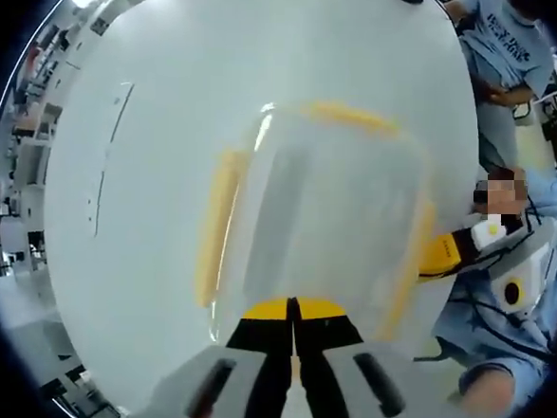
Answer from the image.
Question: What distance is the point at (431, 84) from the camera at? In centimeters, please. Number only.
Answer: 16.7

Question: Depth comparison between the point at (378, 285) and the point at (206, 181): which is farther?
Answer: point at (206, 181)

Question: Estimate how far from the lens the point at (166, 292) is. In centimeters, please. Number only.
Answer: 22.9

